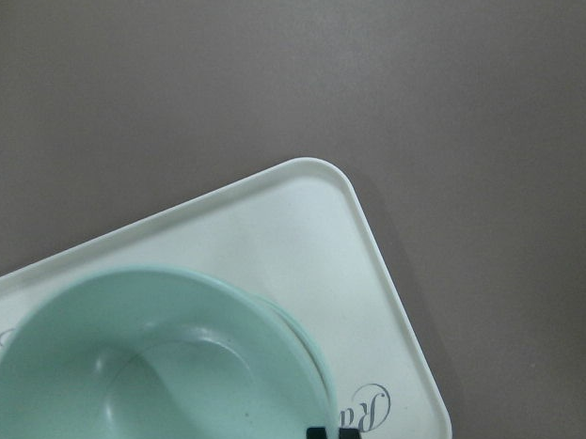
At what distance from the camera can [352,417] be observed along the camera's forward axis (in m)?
0.282

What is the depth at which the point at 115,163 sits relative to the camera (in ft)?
1.067

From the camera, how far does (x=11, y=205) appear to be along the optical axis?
33.0 centimetres

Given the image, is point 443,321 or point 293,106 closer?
point 443,321

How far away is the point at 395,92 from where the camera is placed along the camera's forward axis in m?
0.309

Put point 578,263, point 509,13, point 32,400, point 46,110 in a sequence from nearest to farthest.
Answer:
point 32,400 < point 578,263 < point 509,13 < point 46,110

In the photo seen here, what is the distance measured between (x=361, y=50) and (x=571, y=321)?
232 millimetres

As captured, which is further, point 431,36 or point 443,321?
point 431,36

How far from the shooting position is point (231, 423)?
22.3 cm

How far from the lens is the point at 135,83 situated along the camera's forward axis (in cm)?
33.2

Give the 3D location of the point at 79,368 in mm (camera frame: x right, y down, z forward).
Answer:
(-102, 71, 209)

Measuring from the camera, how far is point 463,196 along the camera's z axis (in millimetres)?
294

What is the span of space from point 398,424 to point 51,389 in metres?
0.202

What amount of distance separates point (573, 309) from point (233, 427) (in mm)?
222

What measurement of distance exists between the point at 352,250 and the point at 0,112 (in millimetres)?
294

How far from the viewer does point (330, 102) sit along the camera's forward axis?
1.028 feet

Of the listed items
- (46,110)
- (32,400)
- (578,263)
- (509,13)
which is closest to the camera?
(32,400)

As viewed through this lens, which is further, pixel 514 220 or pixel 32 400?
pixel 514 220

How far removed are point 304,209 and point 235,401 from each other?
13.3 cm

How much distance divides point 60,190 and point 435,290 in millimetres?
280

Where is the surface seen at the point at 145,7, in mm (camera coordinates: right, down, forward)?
(-116, -167, 340)

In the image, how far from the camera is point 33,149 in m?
0.334

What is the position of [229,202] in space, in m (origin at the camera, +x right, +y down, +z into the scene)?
(-0.045, -0.012, 0.309)
